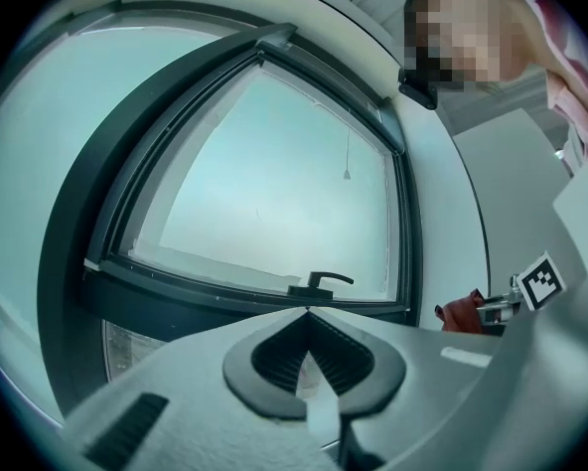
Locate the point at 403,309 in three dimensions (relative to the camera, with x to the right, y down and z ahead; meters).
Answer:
(0.386, 0.265, 0.424)

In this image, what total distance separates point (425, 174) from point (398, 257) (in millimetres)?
450

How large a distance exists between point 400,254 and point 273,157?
57.2 centimetres

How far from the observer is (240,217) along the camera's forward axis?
0.319 m

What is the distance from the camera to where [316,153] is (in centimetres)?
45.4

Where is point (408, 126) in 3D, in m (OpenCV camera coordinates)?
(0.702, -0.683, 0.661)

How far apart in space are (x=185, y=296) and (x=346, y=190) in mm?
516

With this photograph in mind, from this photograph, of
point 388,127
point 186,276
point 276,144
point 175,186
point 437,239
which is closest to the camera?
point 186,276

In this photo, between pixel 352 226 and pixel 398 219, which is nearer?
pixel 352 226

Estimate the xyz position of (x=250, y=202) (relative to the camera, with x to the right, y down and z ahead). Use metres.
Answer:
(-0.099, -0.076, 0.334)

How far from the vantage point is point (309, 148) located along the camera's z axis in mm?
443

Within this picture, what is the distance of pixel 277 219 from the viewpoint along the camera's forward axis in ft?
1.171

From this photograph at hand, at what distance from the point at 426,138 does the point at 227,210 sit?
39.85 inches

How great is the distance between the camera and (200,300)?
190mm

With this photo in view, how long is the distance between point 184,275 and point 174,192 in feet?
0.567

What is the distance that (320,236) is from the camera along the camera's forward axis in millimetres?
406

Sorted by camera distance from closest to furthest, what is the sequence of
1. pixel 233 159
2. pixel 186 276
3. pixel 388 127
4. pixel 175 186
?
1. pixel 186 276
2. pixel 175 186
3. pixel 233 159
4. pixel 388 127

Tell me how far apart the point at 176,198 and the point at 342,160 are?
52.8cm

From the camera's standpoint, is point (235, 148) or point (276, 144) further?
point (276, 144)

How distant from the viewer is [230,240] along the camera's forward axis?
302mm

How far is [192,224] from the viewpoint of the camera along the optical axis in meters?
0.272

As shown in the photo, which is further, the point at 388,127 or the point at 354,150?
the point at 388,127

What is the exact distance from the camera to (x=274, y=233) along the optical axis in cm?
34.8
